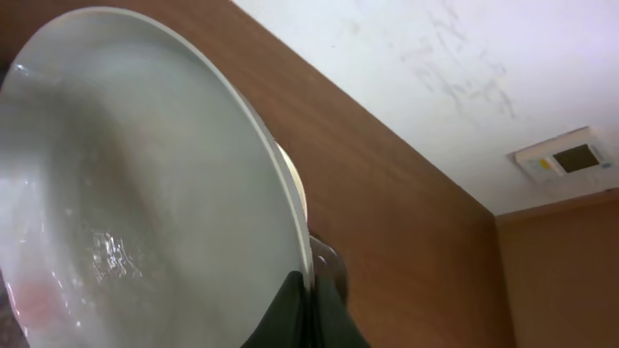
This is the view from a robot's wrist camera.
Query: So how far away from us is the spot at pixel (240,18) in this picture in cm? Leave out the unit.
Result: 46.3
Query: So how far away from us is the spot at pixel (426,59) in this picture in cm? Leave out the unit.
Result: 49.6
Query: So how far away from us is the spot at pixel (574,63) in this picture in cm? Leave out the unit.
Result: 46.7
